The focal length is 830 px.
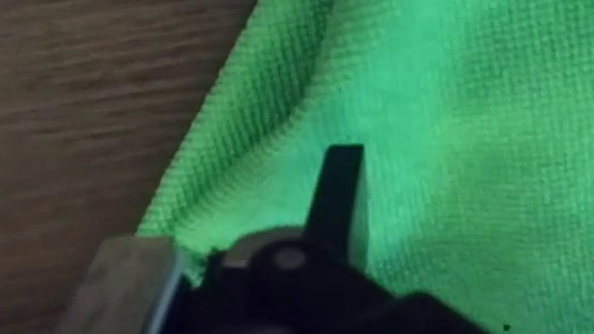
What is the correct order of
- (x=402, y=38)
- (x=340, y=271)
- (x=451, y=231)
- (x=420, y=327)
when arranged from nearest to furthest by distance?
(x=420, y=327) → (x=340, y=271) → (x=402, y=38) → (x=451, y=231)

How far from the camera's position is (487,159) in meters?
0.173

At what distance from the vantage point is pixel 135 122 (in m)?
0.195

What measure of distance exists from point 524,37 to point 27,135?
11.1 centimetres

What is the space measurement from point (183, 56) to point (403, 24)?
0.178 ft

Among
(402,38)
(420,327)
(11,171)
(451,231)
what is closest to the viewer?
(420,327)

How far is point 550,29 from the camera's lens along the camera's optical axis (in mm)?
159

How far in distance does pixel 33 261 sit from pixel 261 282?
114mm

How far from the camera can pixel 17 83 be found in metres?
0.192

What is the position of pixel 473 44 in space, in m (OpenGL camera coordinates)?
(0.035, 0.025, -0.163)

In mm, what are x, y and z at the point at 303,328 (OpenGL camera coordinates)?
(1, -20, -105)

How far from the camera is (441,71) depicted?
165 millimetres

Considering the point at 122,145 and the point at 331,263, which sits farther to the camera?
the point at 122,145

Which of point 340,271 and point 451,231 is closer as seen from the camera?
point 340,271

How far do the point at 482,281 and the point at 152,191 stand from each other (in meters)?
0.079

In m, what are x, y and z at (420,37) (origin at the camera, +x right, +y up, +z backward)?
(0.024, 0.025, -0.160)

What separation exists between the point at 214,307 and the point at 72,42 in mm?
90

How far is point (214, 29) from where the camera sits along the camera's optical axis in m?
0.185

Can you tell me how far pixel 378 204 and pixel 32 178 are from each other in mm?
80

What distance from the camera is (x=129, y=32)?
186mm

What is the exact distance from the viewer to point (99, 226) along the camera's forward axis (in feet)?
0.683

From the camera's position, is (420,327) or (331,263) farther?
(331,263)

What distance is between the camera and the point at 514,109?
167 mm
